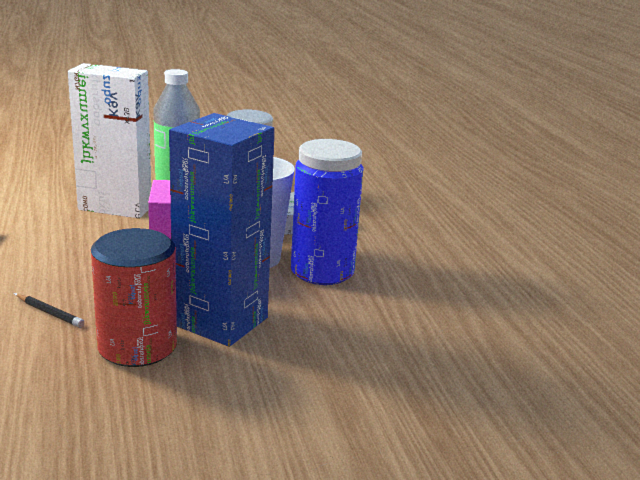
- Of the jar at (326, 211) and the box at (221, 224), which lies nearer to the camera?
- The box
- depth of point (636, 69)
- 2020 mm
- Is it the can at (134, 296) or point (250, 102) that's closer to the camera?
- The can at (134, 296)
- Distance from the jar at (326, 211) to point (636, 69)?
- 1443 mm
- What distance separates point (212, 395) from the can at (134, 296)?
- 110 mm
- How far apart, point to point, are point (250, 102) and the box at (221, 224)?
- 855 mm
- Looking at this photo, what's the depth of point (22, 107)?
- 1442 mm
